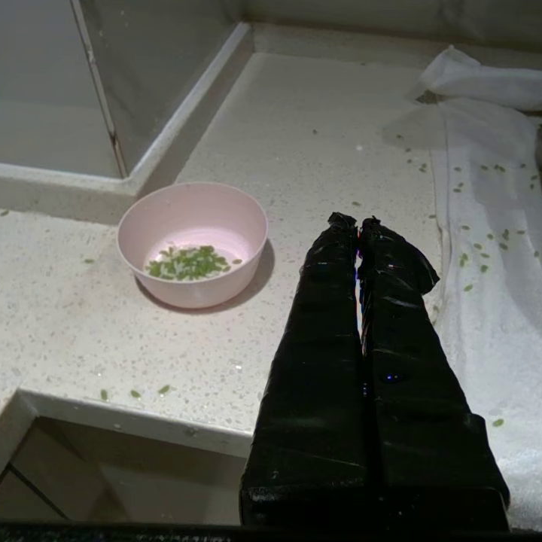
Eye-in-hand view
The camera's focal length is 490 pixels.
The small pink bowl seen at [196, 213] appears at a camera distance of 44.2 cm.
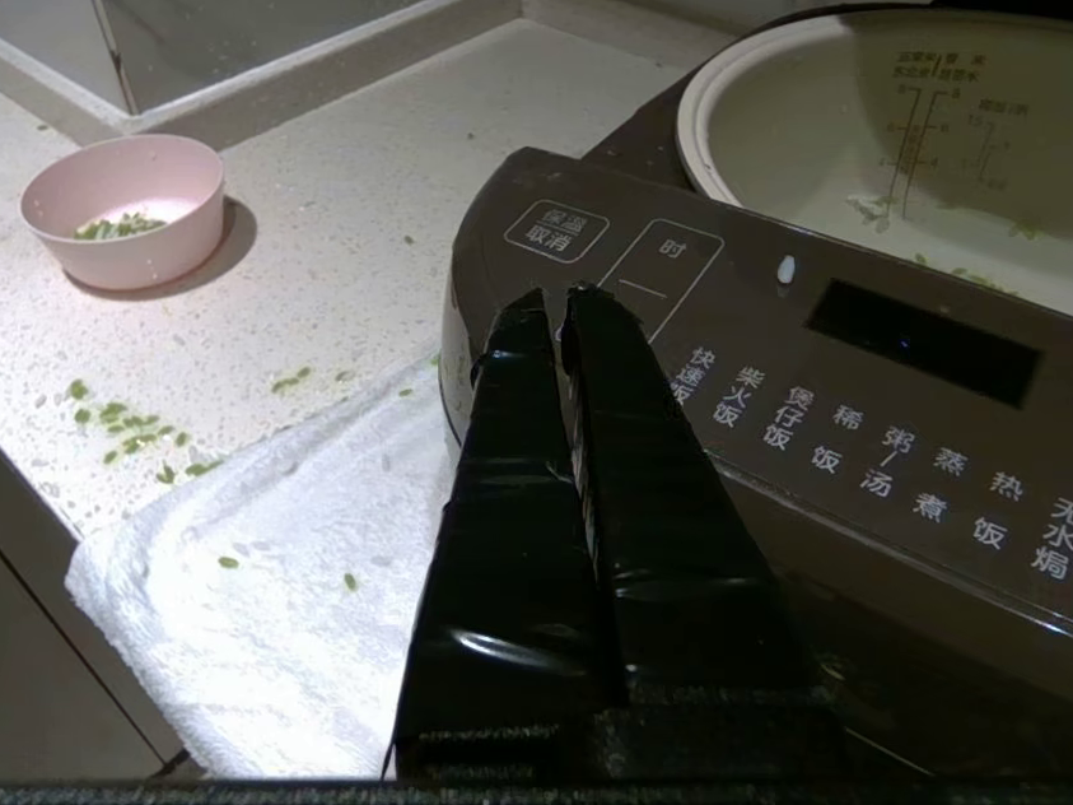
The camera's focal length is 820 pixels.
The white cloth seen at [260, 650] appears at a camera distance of 32.3 cm.
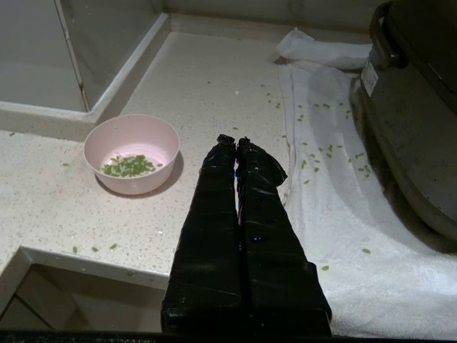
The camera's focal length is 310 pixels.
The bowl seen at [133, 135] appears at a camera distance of 44.1 cm.
